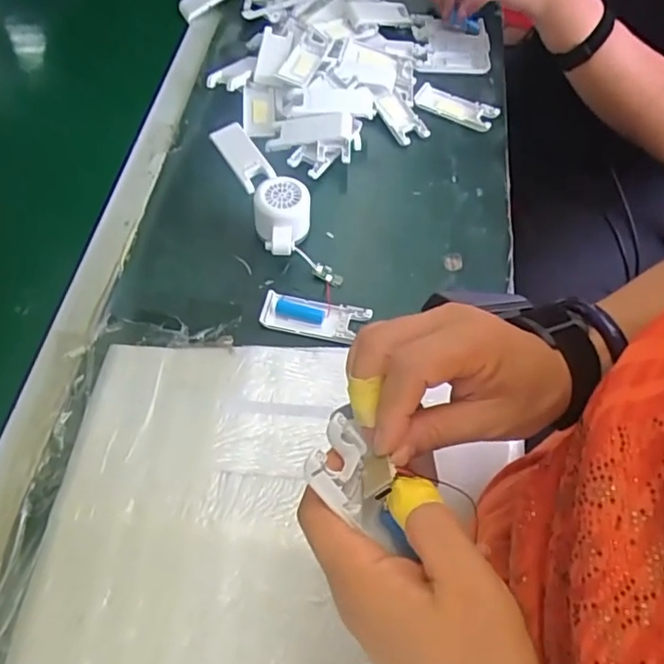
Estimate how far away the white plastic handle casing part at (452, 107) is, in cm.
74.4
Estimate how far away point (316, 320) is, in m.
0.565
